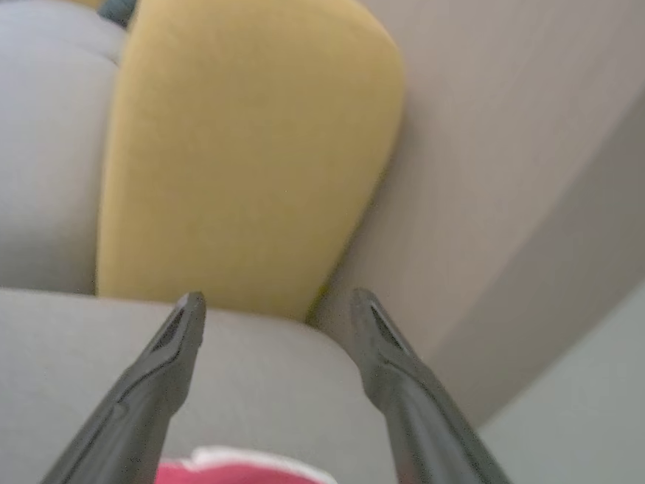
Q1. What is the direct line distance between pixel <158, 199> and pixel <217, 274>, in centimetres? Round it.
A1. ~10 centimetres

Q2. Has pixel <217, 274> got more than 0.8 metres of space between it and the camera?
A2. no

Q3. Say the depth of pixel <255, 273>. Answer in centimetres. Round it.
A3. ~42 centimetres

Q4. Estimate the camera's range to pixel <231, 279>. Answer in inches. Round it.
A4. ~16 inches

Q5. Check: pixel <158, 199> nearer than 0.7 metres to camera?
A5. yes

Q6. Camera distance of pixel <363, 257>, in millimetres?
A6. ~474 millimetres

